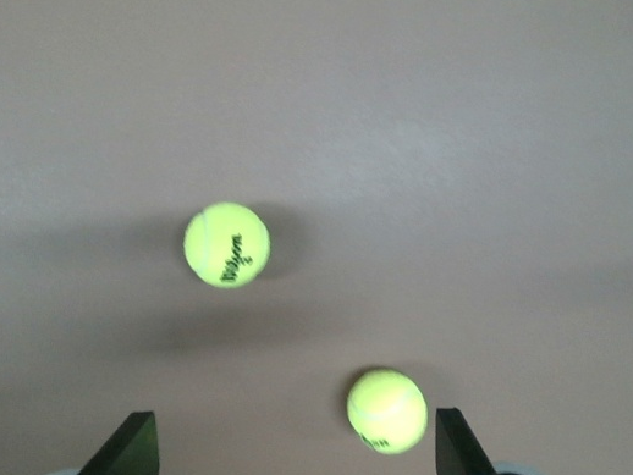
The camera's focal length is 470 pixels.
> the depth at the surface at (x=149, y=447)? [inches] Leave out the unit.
5.7
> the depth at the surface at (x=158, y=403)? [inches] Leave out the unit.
17.2
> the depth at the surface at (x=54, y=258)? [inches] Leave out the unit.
16.7
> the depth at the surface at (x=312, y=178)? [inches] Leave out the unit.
16.7
